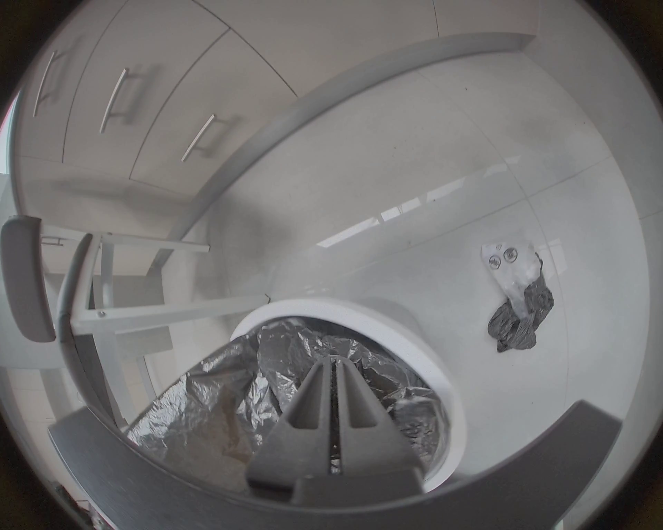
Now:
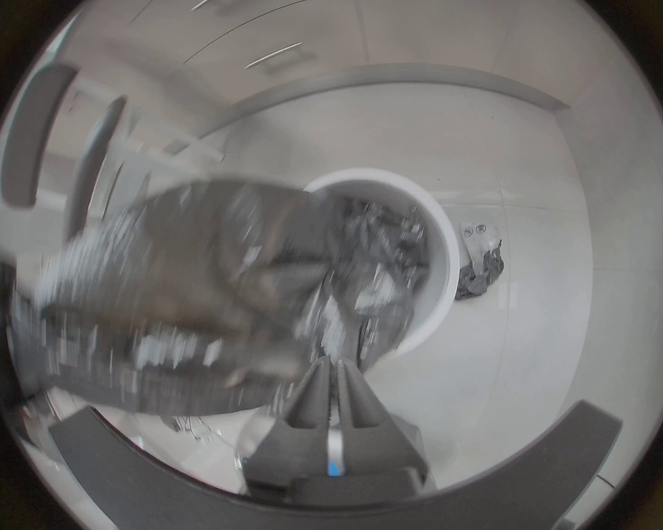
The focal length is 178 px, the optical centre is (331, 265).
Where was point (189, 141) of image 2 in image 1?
[172, 247]
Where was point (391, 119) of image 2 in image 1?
[351, 147]
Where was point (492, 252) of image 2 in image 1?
[534, 284]
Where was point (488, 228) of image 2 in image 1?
[521, 253]
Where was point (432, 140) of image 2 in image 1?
[408, 151]
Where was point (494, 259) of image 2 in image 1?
[538, 295]
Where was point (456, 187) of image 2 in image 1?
[460, 201]
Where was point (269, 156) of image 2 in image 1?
[245, 237]
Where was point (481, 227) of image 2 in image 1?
[509, 252]
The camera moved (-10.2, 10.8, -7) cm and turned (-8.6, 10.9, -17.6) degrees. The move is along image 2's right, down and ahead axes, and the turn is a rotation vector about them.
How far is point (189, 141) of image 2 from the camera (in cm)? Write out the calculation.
Match in image 1: (172, 247)
Lens distortion: too large to triangulate
Depth ≈ 40.5 cm
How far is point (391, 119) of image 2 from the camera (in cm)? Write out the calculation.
Match in image 1: (351, 147)
Lens distortion: too large to triangulate
Depth ≈ 41.2 cm
